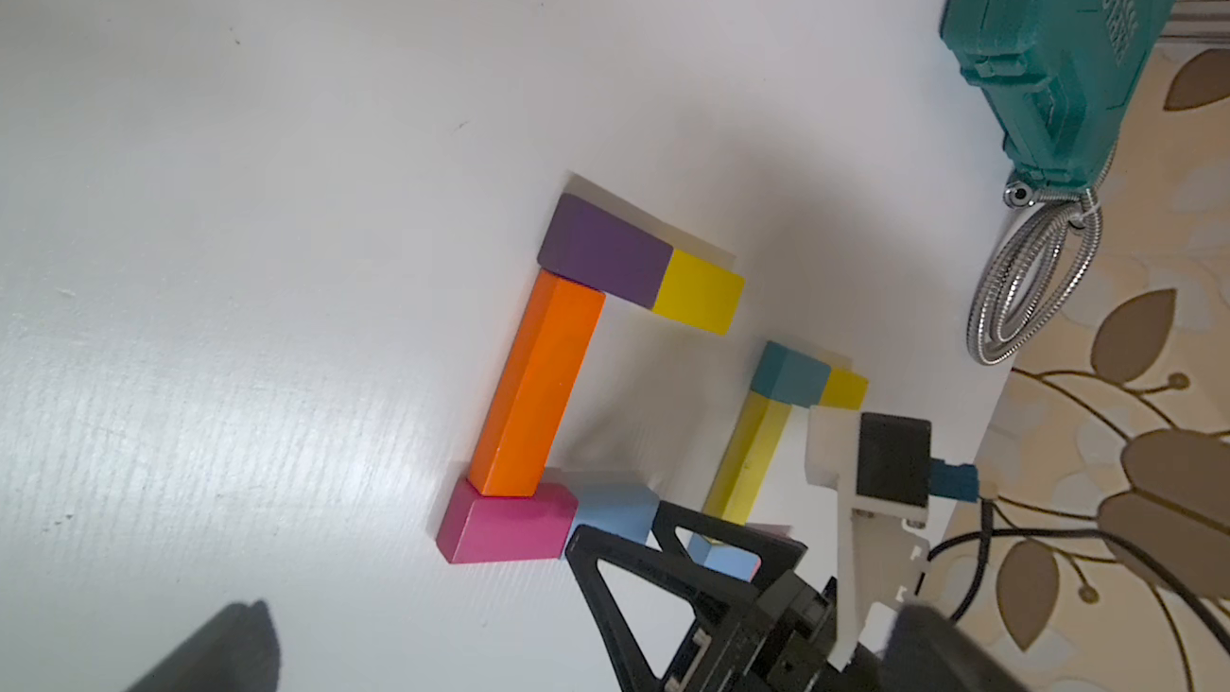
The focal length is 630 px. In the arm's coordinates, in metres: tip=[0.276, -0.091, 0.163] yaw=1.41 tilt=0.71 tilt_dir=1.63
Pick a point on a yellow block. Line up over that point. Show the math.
Yellow block: at (700, 291)
Where the gripper would land: (284, 327)
Offset right in the image ≈ 0.179 m
Offset up in the image ≈ -0.025 m, after correcting for the viewing angle (in raw pixels, the point is above the landing spot)
Image right, in the arm's axes = (cos(yaw), sin(yaw)) = (cos(1.41), sin(1.41)) = (0.160, 0.987)
Image up, in the arm's axes = (-sin(yaw), cos(yaw)) = (-0.987, 0.160)
Move = offset right · image right + offset up · image up = 0.179 · (0.160, 0.987) + (-0.025) · (-0.987, 0.160) = (0.053, 0.173) m
Target = tip + move = (0.276, -0.091) + (0.053, 0.173) = (0.329, 0.082) m
Distance to move = √(0.053² + 0.173²) = 0.181 m
Already lined up (within 0.02 m)? 0.181 ≥ 0.02, so no
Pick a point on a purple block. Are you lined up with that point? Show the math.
Purple block: at (598, 251)
Where the gripper would land: (284, 327)
Offset right in the image ≈ 0.118 m
Offset up in the image ≈ 0.005 m
Image right, in the arm's axes = (cos(yaw), sin(yaw)) = (cos(1.41), sin(1.41)) = (0.160, 0.987)
Image up, in the arm's axes = (-sin(yaw), cos(yaw)) = (-0.987, 0.160)
Move = offset right · image right + offset up · image up = 0.118 · (0.160, 0.987) + 0.005 · (-0.987, 0.160) = (0.014, 0.117) m
Target = tip + move = (0.276, -0.091) + (0.014, 0.117) = (0.290, 0.026) m
Distance to move = √(0.014² + 0.117²) = 0.118 m
Lined up (within 0.02 m)? 0.118 ≥ 0.02, so no
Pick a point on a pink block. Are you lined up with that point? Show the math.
Pink block: at (492, 527)
Where the gripper would land: (284, 327)
Offset right in the image ≈ 0.063 m
Offset up in the image ≈ -0.097 m
Image right, in the arm's axes = (cos(yaw), sin(yaw)) = (cos(1.41), sin(1.41)) = (0.160, 0.987)
Image up, in the arm's axes = (-sin(yaw), cos(yaw)) = (-0.987, 0.160)
Move = offset right · image right + offset up · image up = 0.063 · (0.160, 0.987) + (-0.097) · (-0.987, 0.160) = (0.106, 0.047) m
Target = tip + move = (0.276, -0.091) + (0.106, 0.047) = (0.382, -0.044) m
Distance to move = √(0.106² + 0.047²) = 0.116 m
Lined up (within 0.02 m)? 0.116 ≥ 0.02, so no
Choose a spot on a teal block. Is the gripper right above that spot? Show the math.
Teal block: at (788, 378)
Where the gripper would land: (284, 327)
Offset right in the image ≈ 0.264 m
Offset up in the image ≈ -0.096 m
Image right, in the arm's axes = (cos(yaw), sin(yaw)) = (cos(1.41), sin(1.41)) = (0.160, 0.987)
Image up, in the arm's axes = (-sin(yaw), cos(yaw)) = (-0.987, 0.160)
Move = offset right · image right + offset up · image up = 0.264 · (0.160, 0.987) + (-0.096) · (-0.987, 0.160) = (0.137, 0.245) m
Target = tip + move = (0.276, -0.091) + (0.137, 0.245) = (0.413, 0.154) m
Distance to move = √(0.137² + 0.245²) = 0.281 m
Lined up (within 0.02 m)? 0.281 ≥ 0.02, so no
